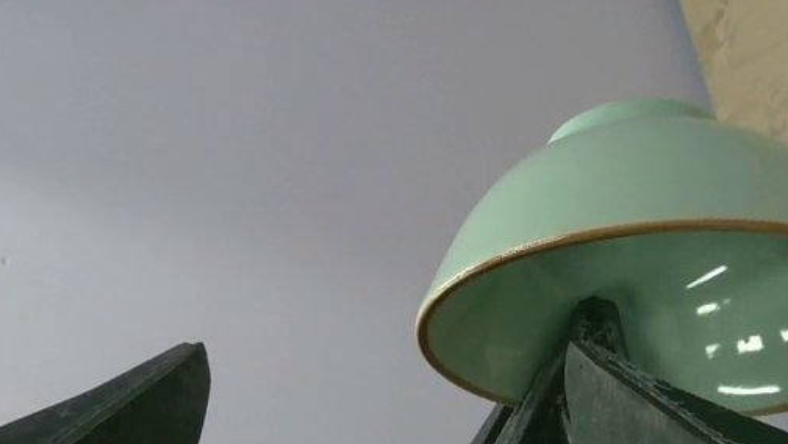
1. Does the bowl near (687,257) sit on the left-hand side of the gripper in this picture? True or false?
false
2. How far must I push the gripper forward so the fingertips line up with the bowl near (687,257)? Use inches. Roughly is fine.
2
